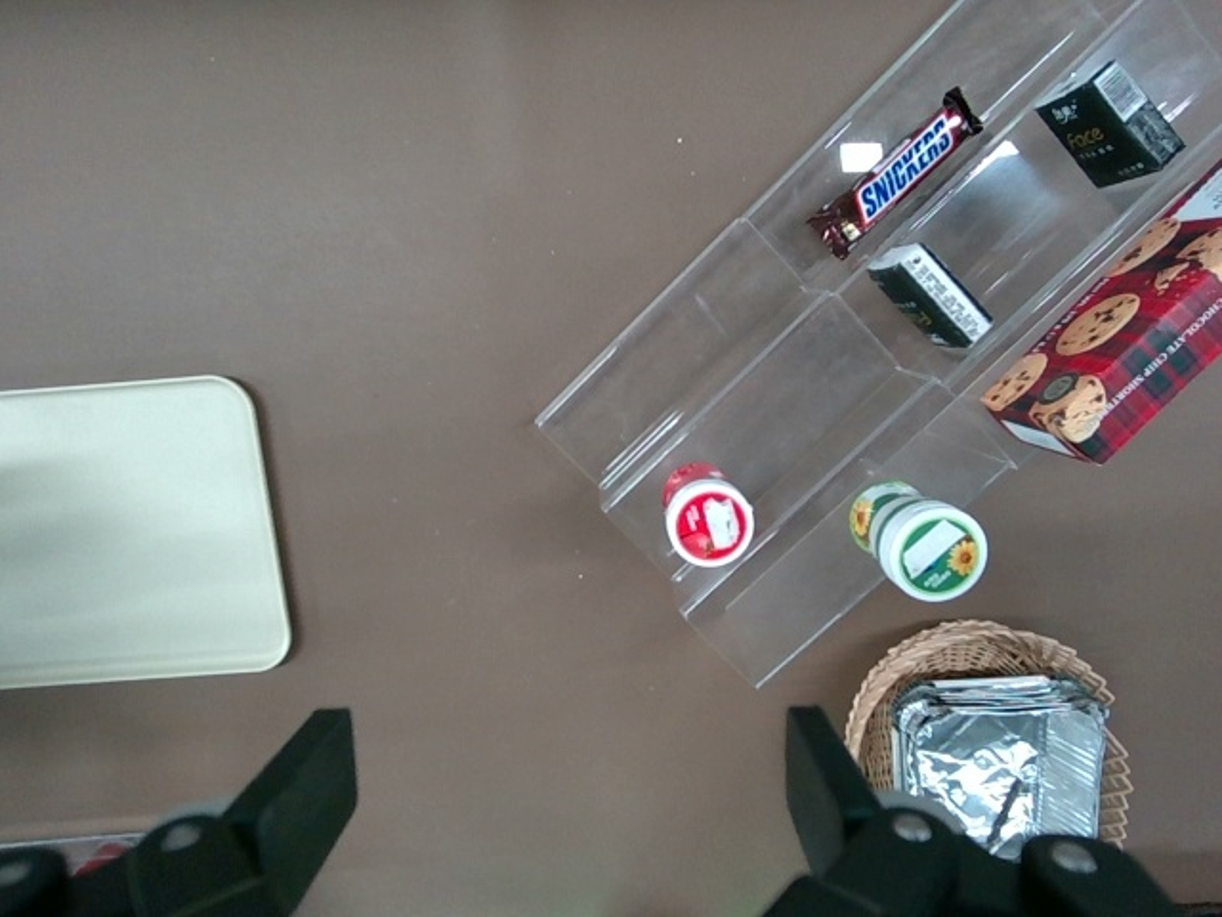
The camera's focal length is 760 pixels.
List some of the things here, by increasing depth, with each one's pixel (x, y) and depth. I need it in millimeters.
1. white green container: [930, 549]; 384 mm
2. red white container: [709, 522]; 423 mm
3. small black box: [911, 277]; 455 mm
4. chocolate candy bar: [902, 170]; 493 mm
5. clear plastic organizer: [770, 360]; 602 mm
6. round wicker basket: [955, 648]; 632 mm

